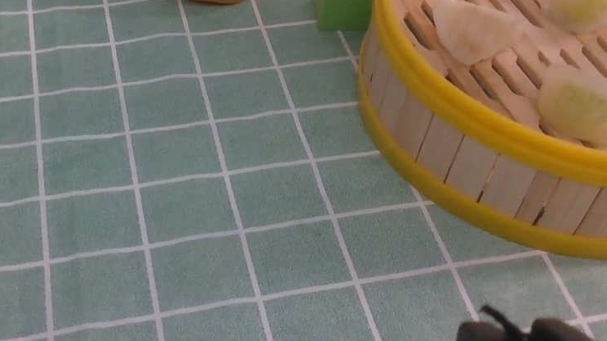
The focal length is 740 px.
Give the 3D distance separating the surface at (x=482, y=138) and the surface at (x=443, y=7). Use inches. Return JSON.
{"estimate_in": 4.6}
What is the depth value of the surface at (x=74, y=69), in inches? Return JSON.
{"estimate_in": 17.3}
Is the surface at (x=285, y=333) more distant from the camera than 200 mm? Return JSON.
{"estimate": true}
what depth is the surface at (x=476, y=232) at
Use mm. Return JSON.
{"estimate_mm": 385}
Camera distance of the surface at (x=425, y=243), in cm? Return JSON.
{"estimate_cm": 37.8}
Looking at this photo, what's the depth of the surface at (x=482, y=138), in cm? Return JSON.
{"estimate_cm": 35.5}
